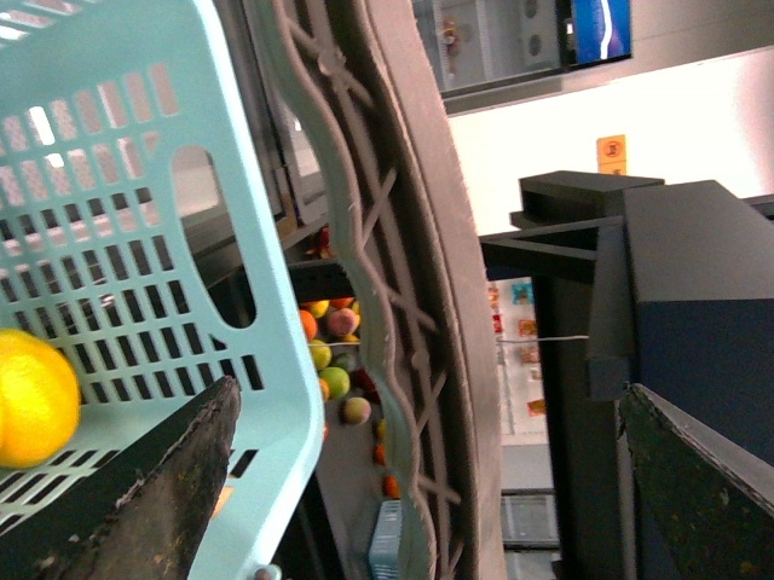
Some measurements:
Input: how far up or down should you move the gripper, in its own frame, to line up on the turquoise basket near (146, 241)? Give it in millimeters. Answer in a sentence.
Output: For the arm to point straight at the turquoise basket near (146, 241), its up/down shift in the gripper's frame is 45 mm down.
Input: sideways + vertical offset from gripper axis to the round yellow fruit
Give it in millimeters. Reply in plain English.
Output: 204 mm to the left and 113 mm down, then it's aligned.
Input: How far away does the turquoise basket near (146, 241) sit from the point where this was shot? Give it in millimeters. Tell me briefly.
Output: Roughly 283 mm.
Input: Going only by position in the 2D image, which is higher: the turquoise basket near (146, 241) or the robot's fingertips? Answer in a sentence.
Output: In the 2D image, the turquoise basket near (146, 241) appears higher than the robot's fingertips.
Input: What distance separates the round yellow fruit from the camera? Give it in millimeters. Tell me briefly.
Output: Depth: 265 mm.
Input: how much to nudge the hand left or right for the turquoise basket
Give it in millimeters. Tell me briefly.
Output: Approximately 150 mm to the left.
